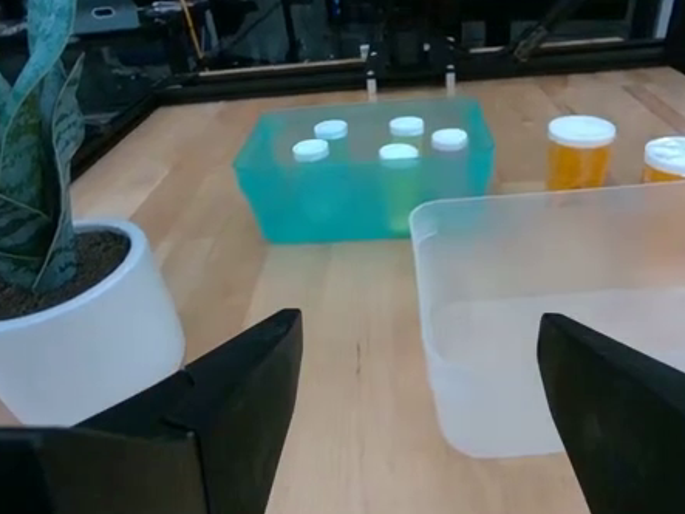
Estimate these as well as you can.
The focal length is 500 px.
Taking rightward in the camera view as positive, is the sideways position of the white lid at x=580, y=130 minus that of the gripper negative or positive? positive
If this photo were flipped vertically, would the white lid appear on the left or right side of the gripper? right
